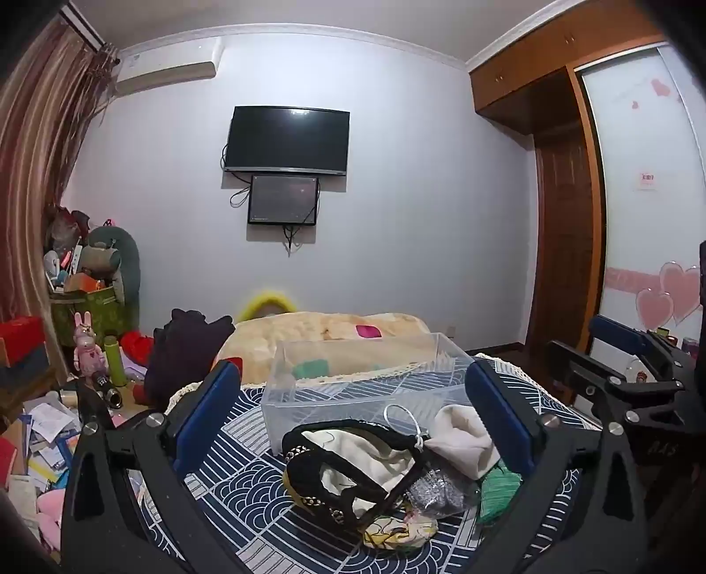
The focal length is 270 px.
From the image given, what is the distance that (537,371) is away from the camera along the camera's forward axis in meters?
1.802

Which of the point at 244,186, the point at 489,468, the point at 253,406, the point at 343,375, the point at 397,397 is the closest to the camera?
the point at 489,468

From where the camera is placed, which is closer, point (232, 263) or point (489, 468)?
point (489, 468)

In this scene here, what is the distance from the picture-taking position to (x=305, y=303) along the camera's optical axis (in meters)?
1.666

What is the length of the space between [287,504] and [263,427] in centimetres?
12.5

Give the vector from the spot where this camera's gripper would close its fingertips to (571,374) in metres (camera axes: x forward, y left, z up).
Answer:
(-0.037, -0.104, -0.007)

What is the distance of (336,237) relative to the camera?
5.405ft

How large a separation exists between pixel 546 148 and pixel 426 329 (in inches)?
84.55

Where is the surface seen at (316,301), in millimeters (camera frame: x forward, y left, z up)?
(1683, 236, -95)

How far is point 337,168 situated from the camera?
4.977ft

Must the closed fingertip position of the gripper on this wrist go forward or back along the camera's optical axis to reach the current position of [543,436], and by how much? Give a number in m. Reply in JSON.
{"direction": "back", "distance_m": 0.073}

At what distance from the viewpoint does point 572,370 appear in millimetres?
93

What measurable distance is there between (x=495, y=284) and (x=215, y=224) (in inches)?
83.15

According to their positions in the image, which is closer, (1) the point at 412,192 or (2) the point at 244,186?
(2) the point at 244,186

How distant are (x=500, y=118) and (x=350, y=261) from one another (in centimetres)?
179.5

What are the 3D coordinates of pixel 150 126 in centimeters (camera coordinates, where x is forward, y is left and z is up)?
(119.0, 136.7, 107.3)

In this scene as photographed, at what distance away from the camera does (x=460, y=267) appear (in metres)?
1.912

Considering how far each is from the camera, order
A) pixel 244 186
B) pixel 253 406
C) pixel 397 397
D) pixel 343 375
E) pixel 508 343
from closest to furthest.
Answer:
1. pixel 397 397
2. pixel 253 406
3. pixel 343 375
4. pixel 244 186
5. pixel 508 343

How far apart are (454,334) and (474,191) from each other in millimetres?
1118

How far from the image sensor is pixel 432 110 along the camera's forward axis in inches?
65.41

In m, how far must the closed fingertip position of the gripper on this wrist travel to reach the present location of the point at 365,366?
0.305

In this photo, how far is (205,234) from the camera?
143.9 cm

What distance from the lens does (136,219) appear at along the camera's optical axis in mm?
1283

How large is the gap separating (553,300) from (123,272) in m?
3.120

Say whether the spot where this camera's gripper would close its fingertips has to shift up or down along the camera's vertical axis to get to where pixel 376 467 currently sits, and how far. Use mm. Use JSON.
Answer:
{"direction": "down", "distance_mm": 126}

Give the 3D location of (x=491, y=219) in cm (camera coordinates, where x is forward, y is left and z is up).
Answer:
(192.5, -109.4, 52.9)
